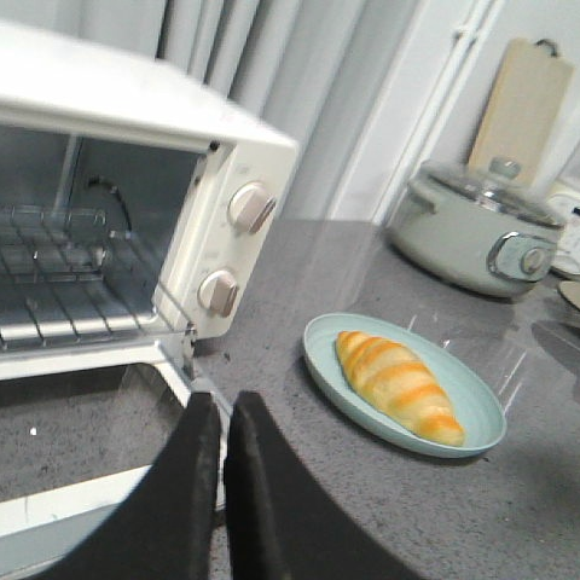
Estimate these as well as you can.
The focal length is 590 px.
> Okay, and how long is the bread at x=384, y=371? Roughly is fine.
0.13 meters
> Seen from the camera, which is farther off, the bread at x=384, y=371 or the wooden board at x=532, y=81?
the wooden board
